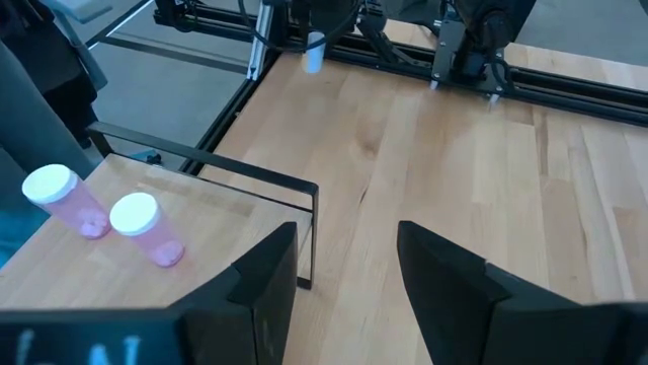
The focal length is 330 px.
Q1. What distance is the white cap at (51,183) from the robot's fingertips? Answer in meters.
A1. I'd put it at 0.208 meters.

